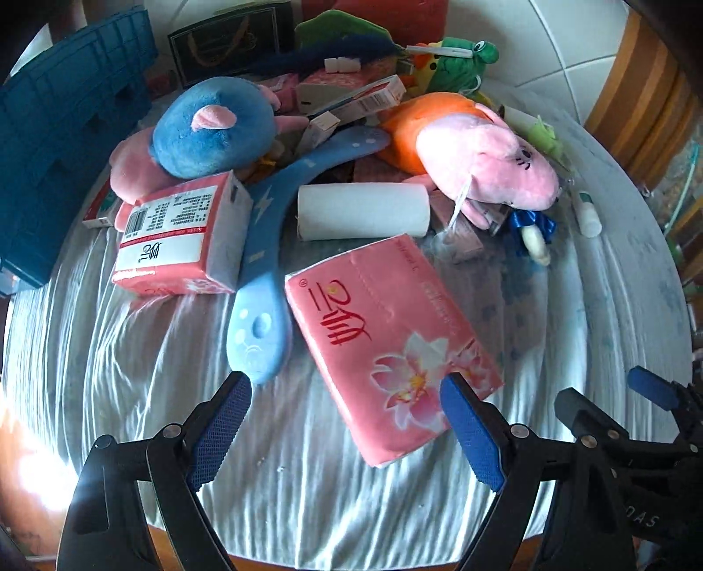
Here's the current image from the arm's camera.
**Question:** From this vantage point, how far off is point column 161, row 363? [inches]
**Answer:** 7.0 in

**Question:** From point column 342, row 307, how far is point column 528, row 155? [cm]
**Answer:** 17.1 cm

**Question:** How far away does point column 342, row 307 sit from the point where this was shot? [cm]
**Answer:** 14.4 cm

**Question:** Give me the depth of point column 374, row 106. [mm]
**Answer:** 212 mm

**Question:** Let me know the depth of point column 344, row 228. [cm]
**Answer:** 19.5 cm

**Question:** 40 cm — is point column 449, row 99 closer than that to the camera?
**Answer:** Yes

